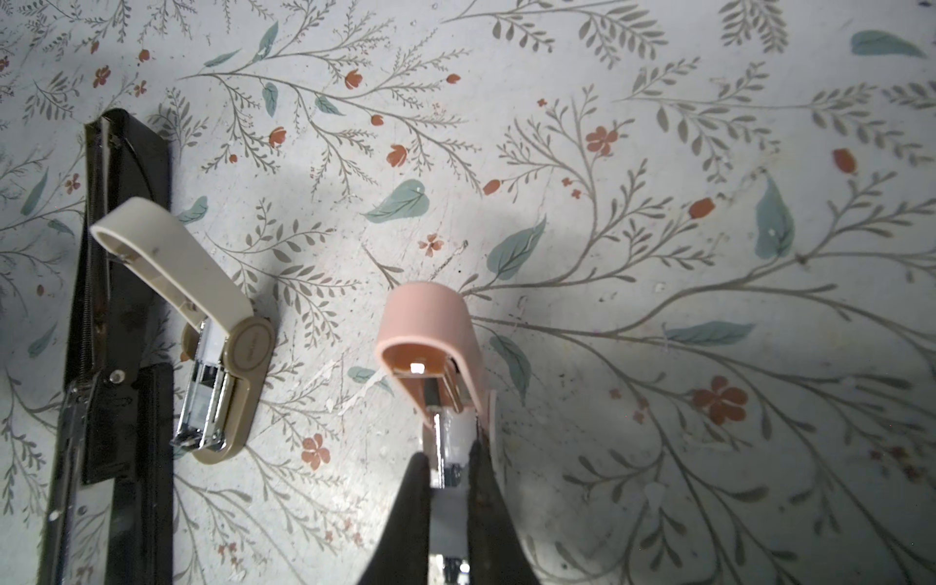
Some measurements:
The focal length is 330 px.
Based on the hand-eye camera, up or down to aim at the small pink stapler at pixel <450, 525>?
A) down B) up
Answer: A
